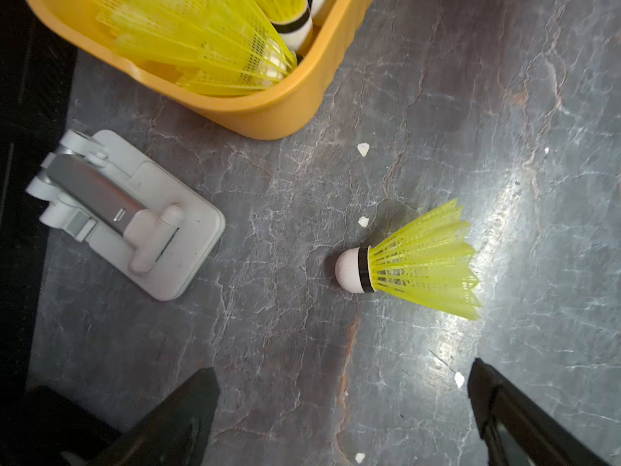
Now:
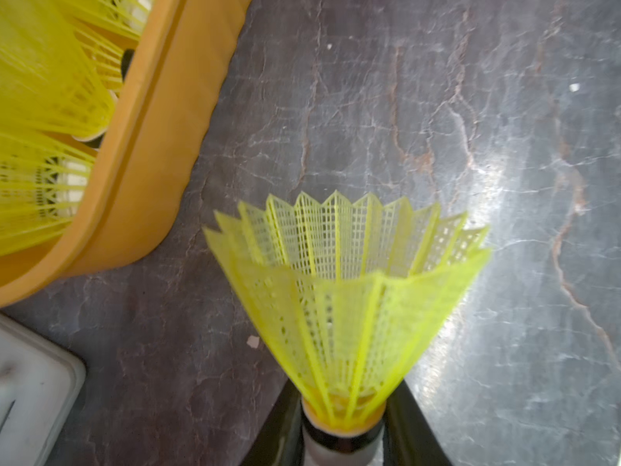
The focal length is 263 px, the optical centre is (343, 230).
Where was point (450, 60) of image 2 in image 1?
[549, 21]
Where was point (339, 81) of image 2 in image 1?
[456, 25]
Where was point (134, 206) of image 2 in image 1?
[321, 72]
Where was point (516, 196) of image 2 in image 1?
[593, 136]
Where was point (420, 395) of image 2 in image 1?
[498, 285]
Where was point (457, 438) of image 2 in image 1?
[525, 325]
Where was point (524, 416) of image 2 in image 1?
[584, 315]
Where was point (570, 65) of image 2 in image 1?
out of view
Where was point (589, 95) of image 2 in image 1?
out of view
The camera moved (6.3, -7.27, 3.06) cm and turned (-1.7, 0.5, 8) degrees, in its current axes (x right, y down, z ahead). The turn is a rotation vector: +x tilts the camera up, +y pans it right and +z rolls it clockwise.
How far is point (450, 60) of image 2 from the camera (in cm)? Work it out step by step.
Same point in image 1: (549, 21)
Lens distortion: small, but non-square pixels can throw off triangulation
Estimated depth ≈ 15.8 cm
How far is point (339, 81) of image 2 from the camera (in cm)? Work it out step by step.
Same point in image 1: (456, 25)
Lens distortion: small, but non-square pixels can throw off triangulation
Estimated depth ≈ 15.8 cm
